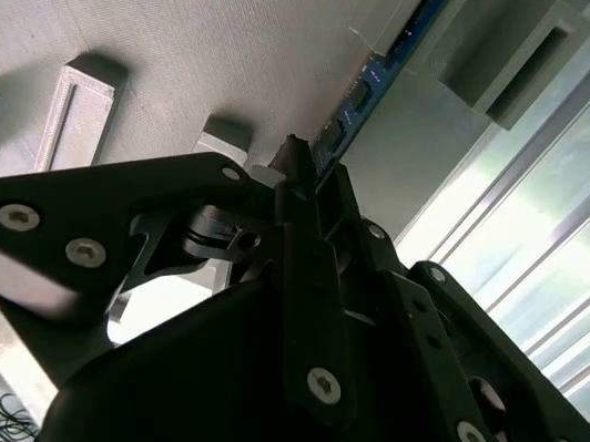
Find the distance between the spot at [271, 134] and the camera.
[A] 15.5 cm
[B] 4.0 cm
[C] 2.1 cm
[D] 7.9 cm
Answer: A
How far is the spot at [446, 72] to the spot at [424, 57]?
[A] 1.5 cm
[B] 3.0 cm
[C] 0.7 cm
[D] 0.4 cm
Answer: B
Would you say the spot at [491, 308] is behind the spot at [424, 57], depth-wise, from the camera's view?
[A] Yes
[B] No
Answer: A
What's the depth of the spot at [446, 72] in this frame?
[A] 14.5 cm
[B] 21.9 cm
Answer: A
What depth does the camera see the spot at [290, 195] at?
[A] 19.4 cm
[B] 11.4 cm
Answer: B
